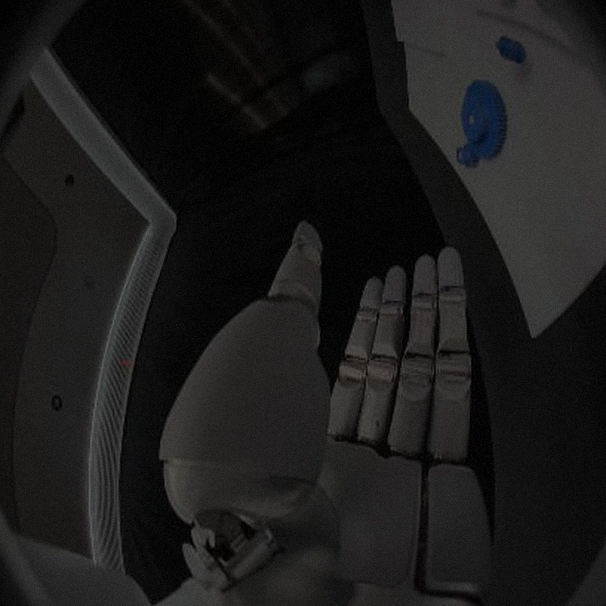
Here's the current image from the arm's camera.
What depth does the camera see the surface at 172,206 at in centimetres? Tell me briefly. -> About 172.9 cm from the camera.
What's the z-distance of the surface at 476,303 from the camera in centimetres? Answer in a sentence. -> I'd say 20.4 cm.
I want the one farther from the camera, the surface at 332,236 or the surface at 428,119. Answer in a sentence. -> The more distant is the surface at 332,236.
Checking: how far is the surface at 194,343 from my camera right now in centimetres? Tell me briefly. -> Approximately 93.7 cm.
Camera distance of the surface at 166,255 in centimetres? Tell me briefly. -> 159.0 cm from the camera.
